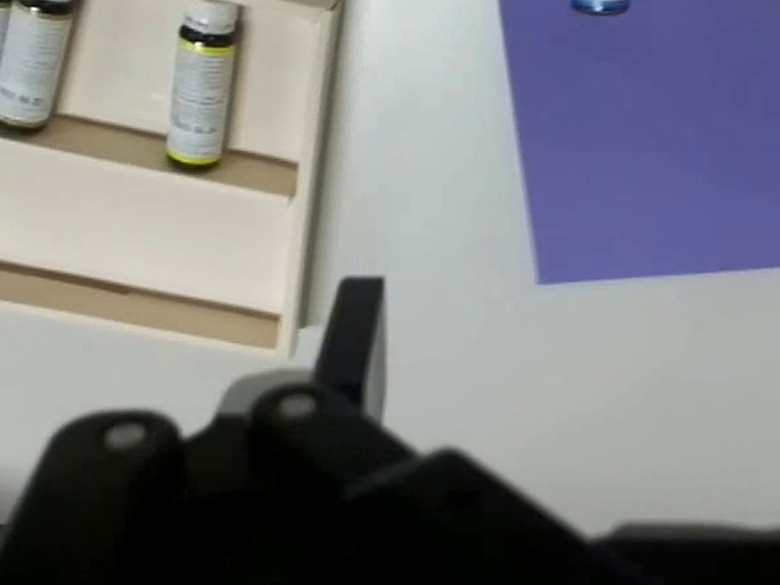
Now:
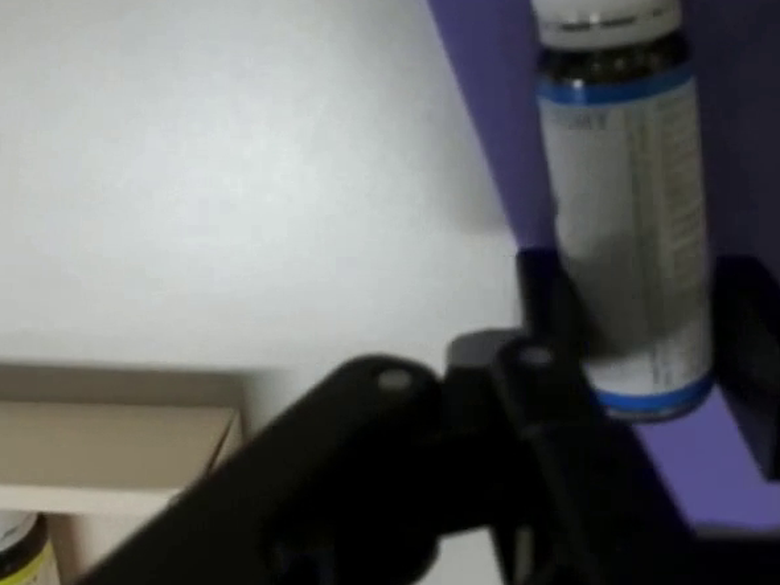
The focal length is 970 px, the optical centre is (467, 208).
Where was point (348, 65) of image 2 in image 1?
out of view
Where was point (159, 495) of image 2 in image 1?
[312, 9]
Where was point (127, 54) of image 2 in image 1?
out of view
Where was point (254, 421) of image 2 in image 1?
[346, 2]
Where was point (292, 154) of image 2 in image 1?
out of view
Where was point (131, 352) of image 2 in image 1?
out of view
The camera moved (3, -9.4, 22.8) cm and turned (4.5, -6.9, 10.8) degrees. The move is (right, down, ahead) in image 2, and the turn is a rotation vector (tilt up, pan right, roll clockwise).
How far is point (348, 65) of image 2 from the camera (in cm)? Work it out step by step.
In image 1: out of view, so can't triangulate
Depth ≈ 16.8 cm
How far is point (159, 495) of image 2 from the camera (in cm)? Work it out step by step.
In image 1: (312, 9)
Lens distortion: small
Without the rotation = (312, 9) rotated by (-4.5, 6.9, -10.8) degrees = (404, 110)
Disparity in y = 110 - 495 = -385 px
Pixels from centre = 110 - 208 = -98 px
Depth = (focal length · move down - pixels from centre · move ahead) / disparity = (970 · (-9.4) - (-98) · 22.8) / (-385) = (-9118 - (-2234.4)) / (-385) = -6883.6 / (-385) = 17.9 cm
